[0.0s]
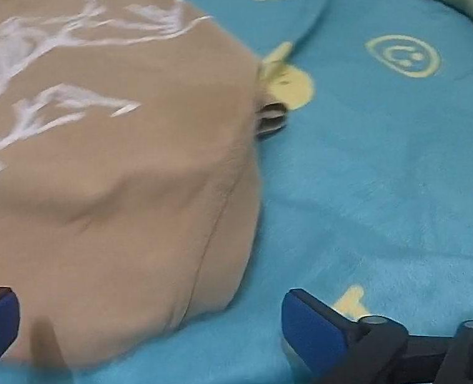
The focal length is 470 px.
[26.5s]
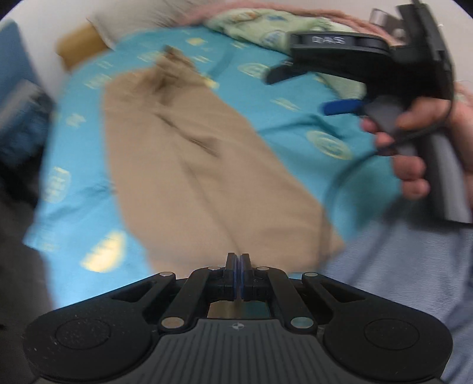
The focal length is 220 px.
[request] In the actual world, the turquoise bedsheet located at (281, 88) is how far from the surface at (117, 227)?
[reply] 473 millimetres or so.
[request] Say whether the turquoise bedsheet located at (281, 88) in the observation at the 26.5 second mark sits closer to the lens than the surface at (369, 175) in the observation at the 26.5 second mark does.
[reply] no
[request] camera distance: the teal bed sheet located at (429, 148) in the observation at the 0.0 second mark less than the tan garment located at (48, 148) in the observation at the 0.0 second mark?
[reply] no
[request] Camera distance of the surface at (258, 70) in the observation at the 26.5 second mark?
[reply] About 539 millimetres.
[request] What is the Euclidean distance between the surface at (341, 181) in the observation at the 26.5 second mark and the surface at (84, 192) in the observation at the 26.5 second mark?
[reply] About 421 millimetres apart.
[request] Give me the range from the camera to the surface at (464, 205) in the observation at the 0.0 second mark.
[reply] Its depth is about 273 millimetres.
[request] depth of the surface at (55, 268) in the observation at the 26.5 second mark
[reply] Close to 247 millimetres.
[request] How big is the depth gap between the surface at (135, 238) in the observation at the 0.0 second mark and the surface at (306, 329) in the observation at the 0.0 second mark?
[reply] The surface at (135, 238) in the observation at the 0.0 second mark is 62 millimetres farther back.
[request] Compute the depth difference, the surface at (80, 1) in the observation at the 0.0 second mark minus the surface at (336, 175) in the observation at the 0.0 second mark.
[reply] by 41 millimetres
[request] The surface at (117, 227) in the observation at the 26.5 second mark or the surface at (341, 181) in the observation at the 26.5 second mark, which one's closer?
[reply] I'd say the surface at (117, 227) in the observation at the 26.5 second mark.
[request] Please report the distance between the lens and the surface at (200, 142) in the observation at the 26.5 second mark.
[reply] 328 millimetres or so.
